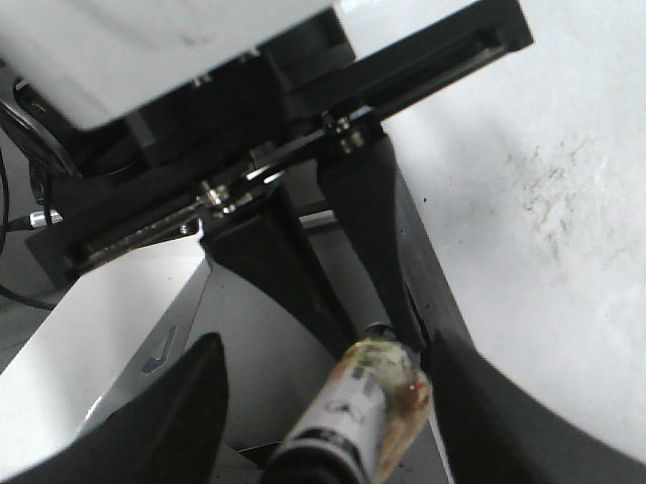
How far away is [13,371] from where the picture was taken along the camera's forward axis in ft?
1.430

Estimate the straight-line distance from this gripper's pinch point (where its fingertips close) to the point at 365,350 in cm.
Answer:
1.6

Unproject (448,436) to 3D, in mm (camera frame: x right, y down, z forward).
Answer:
(26, 43, 104)

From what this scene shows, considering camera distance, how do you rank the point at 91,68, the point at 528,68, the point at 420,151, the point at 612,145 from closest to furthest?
1. the point at 91,68
2. the point at 612,145
3. the point at 528,68
4. the point at 420,151

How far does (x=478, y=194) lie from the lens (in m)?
0.250

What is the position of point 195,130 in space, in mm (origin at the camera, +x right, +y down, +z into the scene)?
(-34, -26, 126)

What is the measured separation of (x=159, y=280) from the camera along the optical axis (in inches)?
16.22

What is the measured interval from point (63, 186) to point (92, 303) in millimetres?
110

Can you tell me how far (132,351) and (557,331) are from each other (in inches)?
13.27

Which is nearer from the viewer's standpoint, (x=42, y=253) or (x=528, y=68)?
(x=42, y=253)

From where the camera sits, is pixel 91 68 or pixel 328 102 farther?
pixel 328 102

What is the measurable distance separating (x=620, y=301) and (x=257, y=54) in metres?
0.158

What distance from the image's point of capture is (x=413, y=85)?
5.53 inches

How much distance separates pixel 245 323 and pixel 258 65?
3.906ft

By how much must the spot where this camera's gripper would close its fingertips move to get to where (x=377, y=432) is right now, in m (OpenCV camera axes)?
(0.010, 0.009, -0.016)

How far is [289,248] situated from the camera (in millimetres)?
143

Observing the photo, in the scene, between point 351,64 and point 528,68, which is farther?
point 528,68

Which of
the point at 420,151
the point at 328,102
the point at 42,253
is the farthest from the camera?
the point at 420,151

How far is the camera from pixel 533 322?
21.1 centimetres

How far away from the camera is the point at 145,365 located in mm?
443

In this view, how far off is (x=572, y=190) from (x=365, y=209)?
116 mm

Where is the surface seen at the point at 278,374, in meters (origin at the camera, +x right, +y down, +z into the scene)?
(-0.119, 0.349, 1.200)

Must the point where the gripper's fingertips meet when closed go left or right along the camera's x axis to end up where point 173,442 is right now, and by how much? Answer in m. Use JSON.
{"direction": "left", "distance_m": 0.024}

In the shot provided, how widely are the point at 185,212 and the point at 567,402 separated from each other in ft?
0.525

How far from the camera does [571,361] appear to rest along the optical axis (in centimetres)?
19.5

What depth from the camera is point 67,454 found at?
0.067 m

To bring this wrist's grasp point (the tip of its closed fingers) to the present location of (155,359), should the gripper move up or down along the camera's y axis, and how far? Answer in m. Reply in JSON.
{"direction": "down", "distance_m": 0.085}
